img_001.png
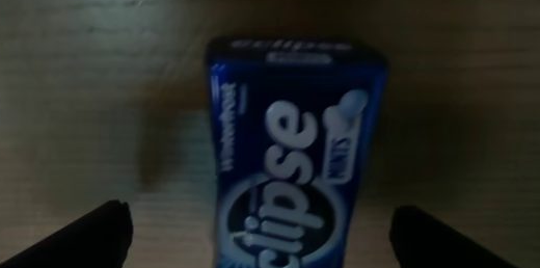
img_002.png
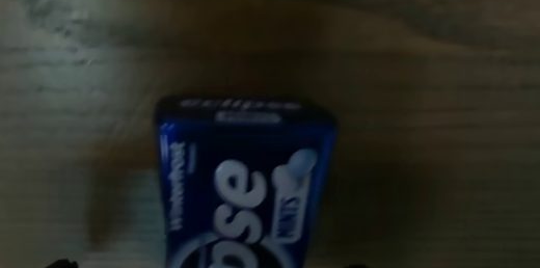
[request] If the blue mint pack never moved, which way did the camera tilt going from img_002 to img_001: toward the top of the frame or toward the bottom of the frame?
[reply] Toward the bottom of the frame
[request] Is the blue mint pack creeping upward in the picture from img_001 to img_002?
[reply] No
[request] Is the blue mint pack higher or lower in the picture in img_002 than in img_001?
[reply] Lower
